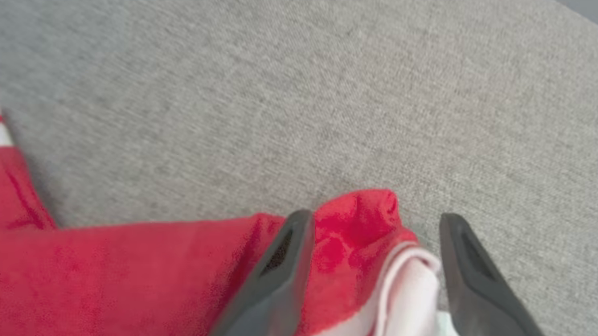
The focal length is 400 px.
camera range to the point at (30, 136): 11.6cm
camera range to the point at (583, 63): 14.7cm
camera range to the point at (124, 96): 12.1cm
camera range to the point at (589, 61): 14.7cm
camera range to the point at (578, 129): 13.5cm
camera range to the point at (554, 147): 13.1cm
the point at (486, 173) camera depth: 12.5cm
